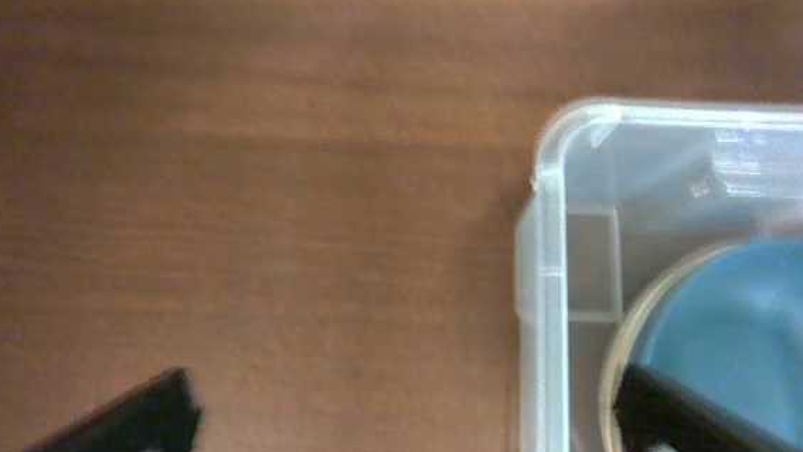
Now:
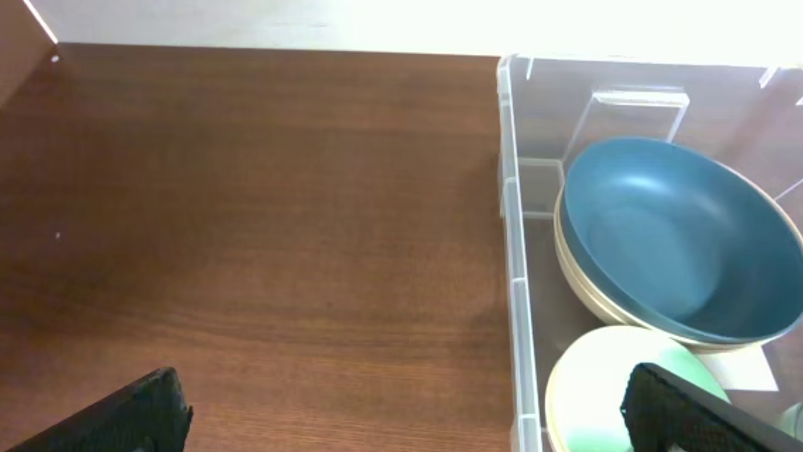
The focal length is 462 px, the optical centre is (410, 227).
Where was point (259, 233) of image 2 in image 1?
[155, 351]
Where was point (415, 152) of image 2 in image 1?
[386, 187]
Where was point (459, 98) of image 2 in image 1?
[457, 69]
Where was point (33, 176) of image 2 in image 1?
out of view
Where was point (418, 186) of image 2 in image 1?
[391, 256]
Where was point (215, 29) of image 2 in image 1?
out of view
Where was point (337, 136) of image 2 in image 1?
[260, 157]
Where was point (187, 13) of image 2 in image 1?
out of view
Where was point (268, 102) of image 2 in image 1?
[142, 85]
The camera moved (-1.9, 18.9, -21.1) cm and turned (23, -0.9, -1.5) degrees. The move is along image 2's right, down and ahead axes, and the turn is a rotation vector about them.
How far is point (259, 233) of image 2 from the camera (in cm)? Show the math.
In image 1: (155, 351)
Lens distortion: small
With the camera's turn undone = (155, 351) rotated by (-23, 0.9, 1.5) degrees = (103, 576)
Parallax in y = 576 - 233 = 343 px
Pixels from centre = 576 - 227 = 349 px
Depth = (focal length * move down - pixels from centre * move ahead) / parallax = (462 * 18.9 - 349 * (-21.1)) / 343 = (8731.8 - (-7363.9)) / 343 = 16095.7 / 343 = 46.9 cm
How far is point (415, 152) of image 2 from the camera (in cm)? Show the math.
In image 1: (386, 187)
Lens distortion: small
With the camera's turn undone = (386, 187) rotated by (-23, 0.9, 1.5) degrees = (391, 377)
Parallax in y = 377 - 152 = 225 px
Pixels from centre = 377 - 227 = 150 px
Depth = (focal length * move down - pixels from centre * move ahead) / parallax = (462 * 18.9 - 150 * (-21.1)) / 225 = (8731.8 - (-3165)) / 225 = 11896.8 / 225 = 52.9 cm
